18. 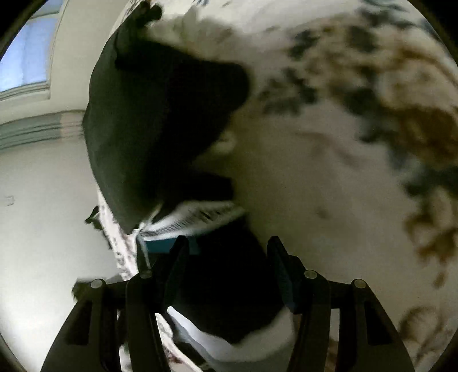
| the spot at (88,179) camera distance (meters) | 1.49 |
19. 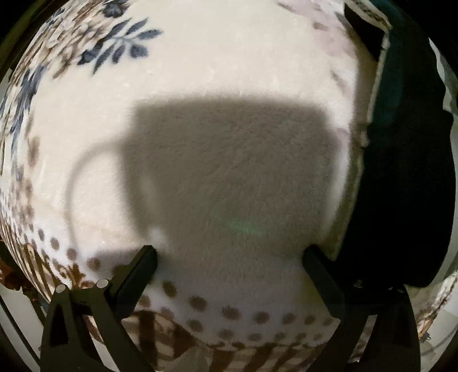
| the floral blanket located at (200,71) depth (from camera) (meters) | 0.08 |
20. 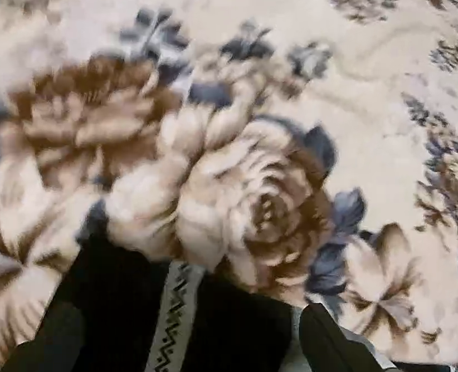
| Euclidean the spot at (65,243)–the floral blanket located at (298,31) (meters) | 0.34 |
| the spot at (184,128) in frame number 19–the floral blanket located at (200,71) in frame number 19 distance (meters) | 0.04 |
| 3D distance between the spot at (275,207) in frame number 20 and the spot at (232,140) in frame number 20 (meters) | 0.06 |
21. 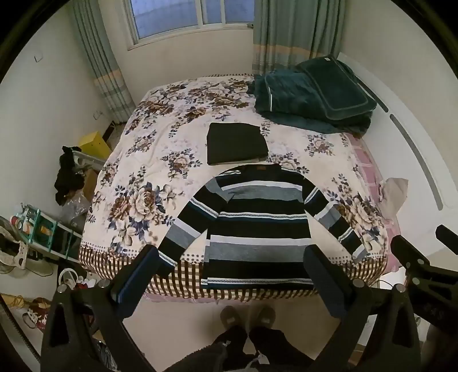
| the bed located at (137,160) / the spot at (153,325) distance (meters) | 1.26 |
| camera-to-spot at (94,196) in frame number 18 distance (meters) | 1.50 |
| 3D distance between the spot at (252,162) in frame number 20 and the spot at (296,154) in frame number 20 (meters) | 0.04 |
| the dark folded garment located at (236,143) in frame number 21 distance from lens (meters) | 0.85 |
